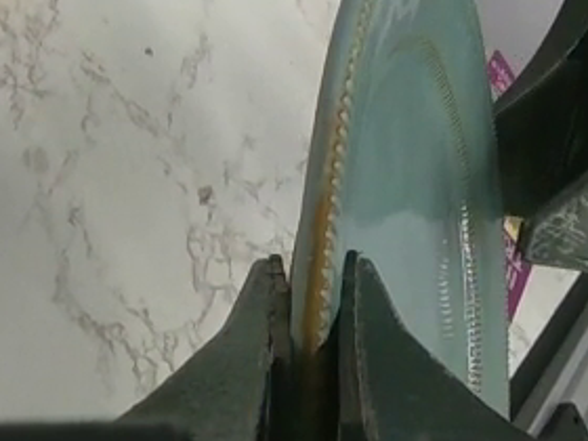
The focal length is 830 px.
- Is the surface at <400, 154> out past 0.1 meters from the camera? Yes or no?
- yes
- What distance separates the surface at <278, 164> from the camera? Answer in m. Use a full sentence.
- The camera is separated from the surface at <278, 164> by 0.487 meters.
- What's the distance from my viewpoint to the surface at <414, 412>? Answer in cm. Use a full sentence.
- The depth of the surface at <414, 412> is 8.0 centimeters.
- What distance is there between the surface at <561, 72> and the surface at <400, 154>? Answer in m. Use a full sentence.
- The surface at <561, 72> and the surface at <400, 154> are 0.129 meters apart.
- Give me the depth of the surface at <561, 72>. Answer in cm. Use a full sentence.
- The estimated depth of the surface at <561, 72> from the camera is 29.4 centimeters.
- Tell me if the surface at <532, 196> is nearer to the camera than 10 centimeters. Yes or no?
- no
